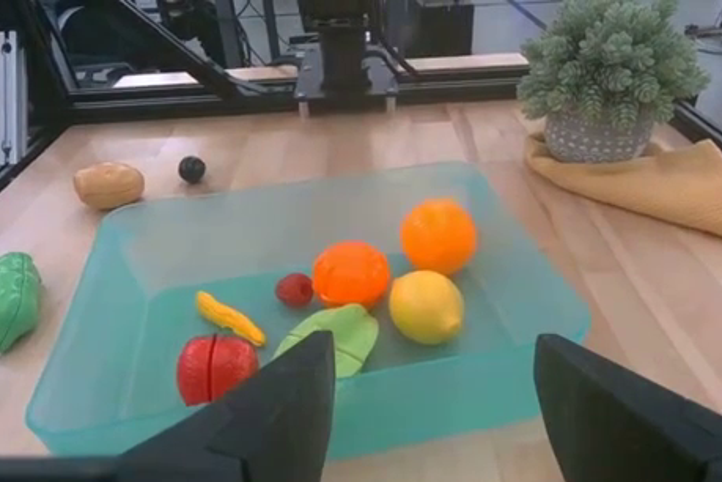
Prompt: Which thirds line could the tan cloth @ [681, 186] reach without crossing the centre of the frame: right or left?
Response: right

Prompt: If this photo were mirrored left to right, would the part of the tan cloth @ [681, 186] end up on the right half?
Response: no

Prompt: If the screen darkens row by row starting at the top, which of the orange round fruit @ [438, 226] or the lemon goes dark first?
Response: the orange round fruit

